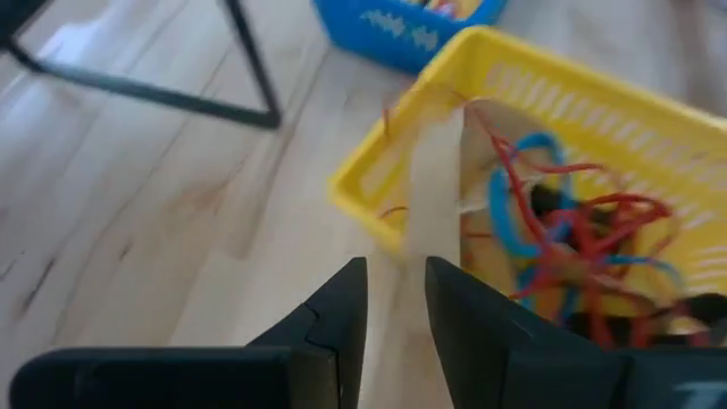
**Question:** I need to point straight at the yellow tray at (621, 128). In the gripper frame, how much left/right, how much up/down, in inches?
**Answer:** 4.0 right, 1.3 up

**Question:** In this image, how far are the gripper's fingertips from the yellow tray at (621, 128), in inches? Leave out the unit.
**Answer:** 5.0

